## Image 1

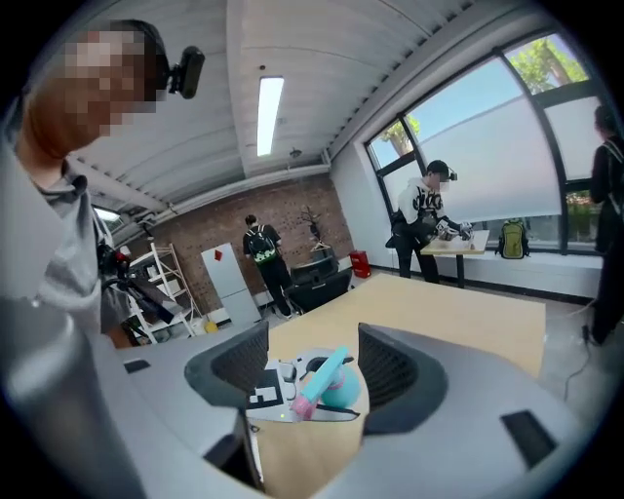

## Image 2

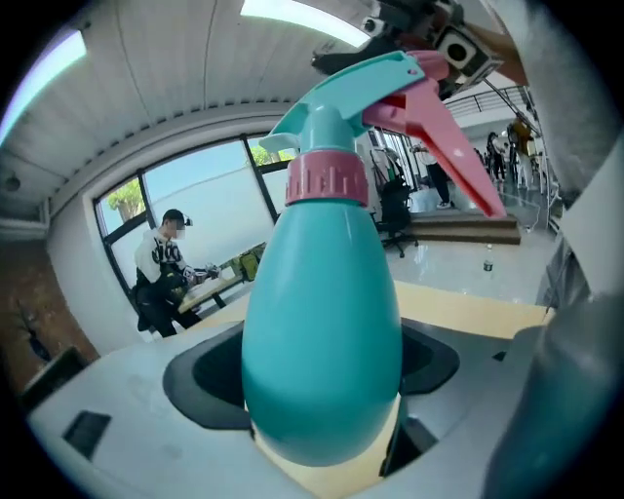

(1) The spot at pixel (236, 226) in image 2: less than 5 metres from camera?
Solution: Yes
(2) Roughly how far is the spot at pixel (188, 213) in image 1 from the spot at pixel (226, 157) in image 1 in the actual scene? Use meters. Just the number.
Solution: 1.49
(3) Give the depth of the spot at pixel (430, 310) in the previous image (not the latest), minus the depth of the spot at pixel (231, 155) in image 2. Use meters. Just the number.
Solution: -1.41
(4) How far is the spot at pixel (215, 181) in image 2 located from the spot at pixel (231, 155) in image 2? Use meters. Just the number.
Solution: 0.50
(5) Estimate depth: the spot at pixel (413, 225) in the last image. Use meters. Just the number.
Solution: 2.23
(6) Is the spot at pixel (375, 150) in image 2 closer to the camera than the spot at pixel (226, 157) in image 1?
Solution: No
